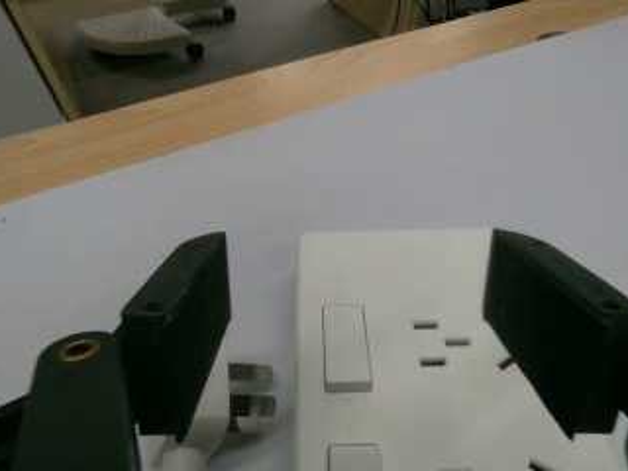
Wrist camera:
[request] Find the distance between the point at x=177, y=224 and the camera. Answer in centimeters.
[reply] 20.3 cm
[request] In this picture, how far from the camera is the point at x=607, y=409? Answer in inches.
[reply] 2.7 in
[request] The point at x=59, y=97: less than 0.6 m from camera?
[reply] No
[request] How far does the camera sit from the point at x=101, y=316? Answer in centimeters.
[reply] 17.0 cm
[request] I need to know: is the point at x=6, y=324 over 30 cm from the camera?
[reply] No
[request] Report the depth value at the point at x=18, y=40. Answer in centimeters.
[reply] 100.8 cm
